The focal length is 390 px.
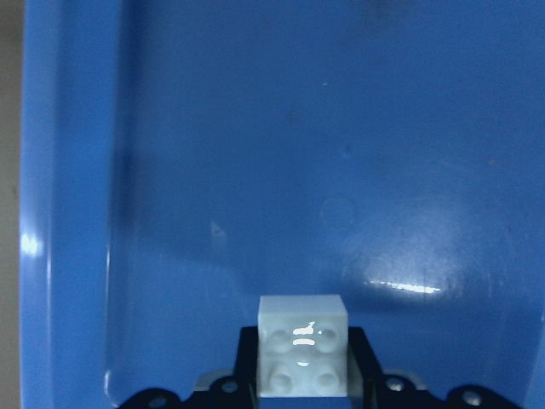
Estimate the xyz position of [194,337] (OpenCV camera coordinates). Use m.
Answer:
(-0.040, 0.066, 0.199)

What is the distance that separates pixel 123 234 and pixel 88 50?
83 mm

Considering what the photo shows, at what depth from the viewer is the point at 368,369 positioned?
11.9 cm

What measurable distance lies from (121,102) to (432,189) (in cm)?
14.9

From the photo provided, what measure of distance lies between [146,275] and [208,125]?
79 millimetres

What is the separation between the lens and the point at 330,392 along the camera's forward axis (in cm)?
11.0

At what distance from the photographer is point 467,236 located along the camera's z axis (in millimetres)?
189

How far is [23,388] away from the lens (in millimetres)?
169

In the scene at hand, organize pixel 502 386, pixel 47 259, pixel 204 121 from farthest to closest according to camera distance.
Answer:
pixel 502 386 → pixel 204 121 → pixel 47 259

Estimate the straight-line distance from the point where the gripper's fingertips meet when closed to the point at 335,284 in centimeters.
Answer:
4.2

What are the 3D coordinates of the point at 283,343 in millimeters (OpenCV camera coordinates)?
(3, 49, 140)

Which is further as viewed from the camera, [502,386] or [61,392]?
[502,386]

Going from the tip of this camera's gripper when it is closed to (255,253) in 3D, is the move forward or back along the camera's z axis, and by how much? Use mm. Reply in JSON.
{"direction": "forward", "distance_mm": 31}

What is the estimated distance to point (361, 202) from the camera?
186 millimetres

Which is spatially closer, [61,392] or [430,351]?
[61,392]

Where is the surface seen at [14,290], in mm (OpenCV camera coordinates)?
(-131, 43, 197)

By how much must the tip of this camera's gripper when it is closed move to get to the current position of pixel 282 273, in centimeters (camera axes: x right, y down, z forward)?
(-0.9, -2.4, 3.3)

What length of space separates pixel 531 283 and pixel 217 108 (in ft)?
0.567

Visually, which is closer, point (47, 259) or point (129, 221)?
point (47, 259)

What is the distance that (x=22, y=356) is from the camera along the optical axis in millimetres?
167

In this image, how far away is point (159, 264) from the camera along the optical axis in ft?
0.633

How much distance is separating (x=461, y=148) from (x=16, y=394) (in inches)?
10.12

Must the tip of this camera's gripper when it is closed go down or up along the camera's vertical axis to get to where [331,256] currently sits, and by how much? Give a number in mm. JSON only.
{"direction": "up", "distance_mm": 33}

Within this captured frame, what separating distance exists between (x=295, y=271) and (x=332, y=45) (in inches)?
4.15

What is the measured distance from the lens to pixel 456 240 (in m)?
0.189

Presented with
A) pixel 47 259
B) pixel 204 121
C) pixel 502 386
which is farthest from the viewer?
pixel 502 386

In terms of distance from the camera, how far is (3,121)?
0.184m
